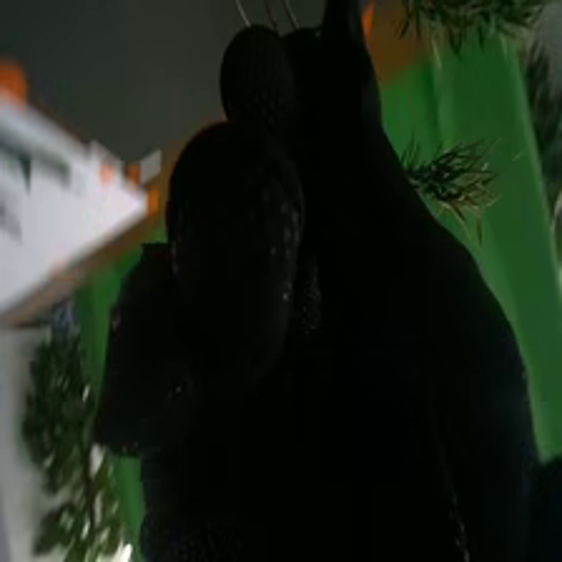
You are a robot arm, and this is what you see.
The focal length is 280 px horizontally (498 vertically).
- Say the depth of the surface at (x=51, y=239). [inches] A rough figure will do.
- 12 inches
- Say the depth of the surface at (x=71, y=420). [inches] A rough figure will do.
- 92 inches
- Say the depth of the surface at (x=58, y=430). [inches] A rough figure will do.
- 92 inches
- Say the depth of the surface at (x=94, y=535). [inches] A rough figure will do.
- 97 inches
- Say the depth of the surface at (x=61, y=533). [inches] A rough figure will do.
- 92 inches
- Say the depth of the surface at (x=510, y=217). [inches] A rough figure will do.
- 43 inches
